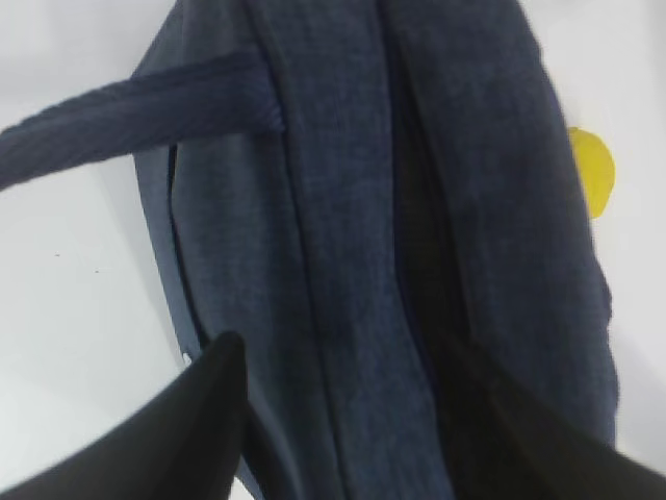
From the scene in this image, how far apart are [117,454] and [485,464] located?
0.191ft

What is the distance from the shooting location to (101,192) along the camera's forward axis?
27.0cm

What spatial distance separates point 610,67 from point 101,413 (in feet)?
1.376

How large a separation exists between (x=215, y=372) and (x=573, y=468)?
0.060 metres

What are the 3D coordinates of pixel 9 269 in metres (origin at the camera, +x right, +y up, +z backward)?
(-0.161, -0.018, -0.258)

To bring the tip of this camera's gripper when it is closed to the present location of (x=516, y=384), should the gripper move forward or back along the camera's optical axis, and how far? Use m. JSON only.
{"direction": "back", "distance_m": 0.028}

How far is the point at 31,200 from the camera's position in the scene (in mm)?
259

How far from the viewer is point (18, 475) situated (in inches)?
10.51

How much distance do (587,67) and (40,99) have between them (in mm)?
363

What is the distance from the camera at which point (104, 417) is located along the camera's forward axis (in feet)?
0.921

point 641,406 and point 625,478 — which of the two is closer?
point 625,478

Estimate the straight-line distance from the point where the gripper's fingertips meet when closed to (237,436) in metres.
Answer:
0.027

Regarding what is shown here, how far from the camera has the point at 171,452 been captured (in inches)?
2.82

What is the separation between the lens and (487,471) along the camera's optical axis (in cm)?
8.7

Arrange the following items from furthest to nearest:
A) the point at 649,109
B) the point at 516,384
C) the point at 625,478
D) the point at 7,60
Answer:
the point at 649,109 > the point at 7,60 > the point at 516,384 > the point at 625,478

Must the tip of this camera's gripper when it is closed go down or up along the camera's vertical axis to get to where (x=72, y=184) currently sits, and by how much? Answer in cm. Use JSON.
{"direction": "up", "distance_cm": 6.0}

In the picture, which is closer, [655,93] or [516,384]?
[516,384]

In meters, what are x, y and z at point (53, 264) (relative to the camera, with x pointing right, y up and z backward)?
(-0.144, -0.016, -0.265)

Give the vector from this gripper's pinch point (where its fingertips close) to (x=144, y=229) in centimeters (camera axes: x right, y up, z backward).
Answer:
(-10.6, 3.7, -15.9)

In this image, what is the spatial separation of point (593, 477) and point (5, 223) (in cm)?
27.5

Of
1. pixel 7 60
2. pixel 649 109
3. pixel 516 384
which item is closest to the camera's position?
pixel 516 384

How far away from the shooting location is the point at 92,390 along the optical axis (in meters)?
0.277

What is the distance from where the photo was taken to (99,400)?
0.279m

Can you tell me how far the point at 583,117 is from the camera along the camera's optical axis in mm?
387

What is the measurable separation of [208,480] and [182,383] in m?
0.017

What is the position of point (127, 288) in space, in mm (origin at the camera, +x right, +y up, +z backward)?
(-112, -30, -279)

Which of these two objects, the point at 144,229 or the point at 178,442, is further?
the point at 144,229
